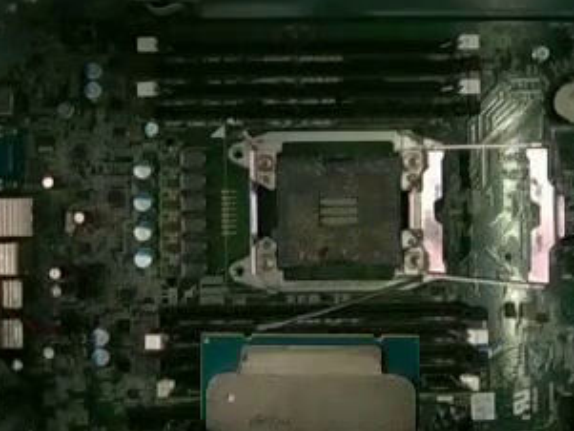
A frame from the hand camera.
In this picture, how far from the camera is pixel x=195, y=46? (Unit: metres)
=> Approx. 0.352 m
how far away is pixel x=195, y=46 from pixel x=410, y=128
(Unit: metres)
=> Approx. 0.110 m
Where along the depth axis is pixel x=513, y=187, counting from the camera? (Unit: metres)
=> Approx. 0.366 m
What's the range from the camera to pixel x=132, y=243? (Unit: metres)
=> Approx. 0.359 m
